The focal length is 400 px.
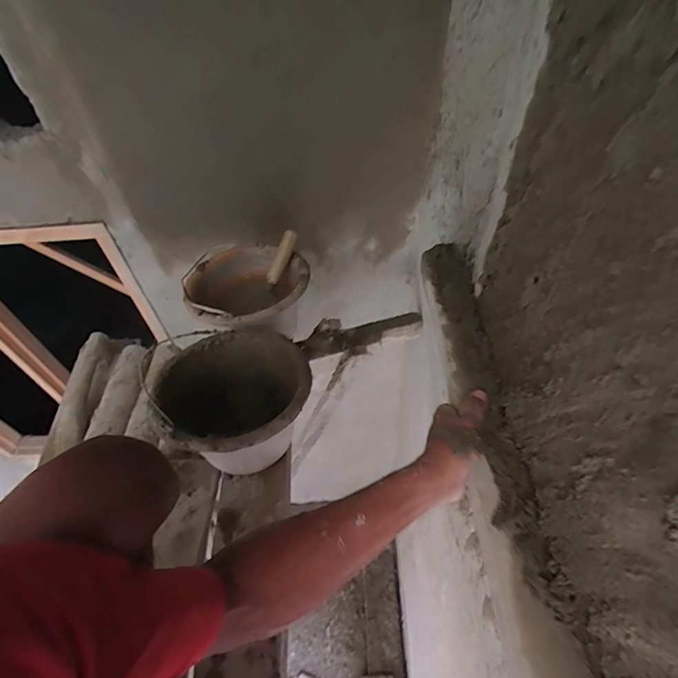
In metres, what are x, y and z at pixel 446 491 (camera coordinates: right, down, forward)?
(0.106, 0.149, 0.396)

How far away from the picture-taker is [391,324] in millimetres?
1048

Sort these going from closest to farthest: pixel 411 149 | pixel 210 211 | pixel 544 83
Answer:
pixel 544 83, pixel 411 149, pixel 210 211

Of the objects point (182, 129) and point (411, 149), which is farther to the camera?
point (411, 149)

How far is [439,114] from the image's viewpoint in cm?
84.9

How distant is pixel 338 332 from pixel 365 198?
349mm

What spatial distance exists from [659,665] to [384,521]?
20.6 cm

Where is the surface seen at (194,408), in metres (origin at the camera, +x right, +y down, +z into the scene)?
(-0.261, 0.127, 0.732)

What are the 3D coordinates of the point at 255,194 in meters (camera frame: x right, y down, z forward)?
(-0.245, -0.422, 1.181)

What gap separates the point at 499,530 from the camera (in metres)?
0.374

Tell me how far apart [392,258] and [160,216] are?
0.685m

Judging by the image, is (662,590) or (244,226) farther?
(244,226)

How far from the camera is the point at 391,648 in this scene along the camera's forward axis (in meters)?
2.135

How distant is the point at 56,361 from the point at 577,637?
194.0 centimetres

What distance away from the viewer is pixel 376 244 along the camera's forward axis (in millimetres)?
1101

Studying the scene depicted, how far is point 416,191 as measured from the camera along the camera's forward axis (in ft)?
3.286

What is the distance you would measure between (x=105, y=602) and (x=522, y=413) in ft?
1.211

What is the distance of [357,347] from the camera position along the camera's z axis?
97.8 cm

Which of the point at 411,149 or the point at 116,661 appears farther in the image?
the point at 411,149

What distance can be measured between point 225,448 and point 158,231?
926 millimetres

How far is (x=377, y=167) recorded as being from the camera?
978 millimetres

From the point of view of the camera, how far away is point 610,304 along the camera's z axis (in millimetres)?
258

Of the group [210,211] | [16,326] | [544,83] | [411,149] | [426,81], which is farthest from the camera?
[16,326]
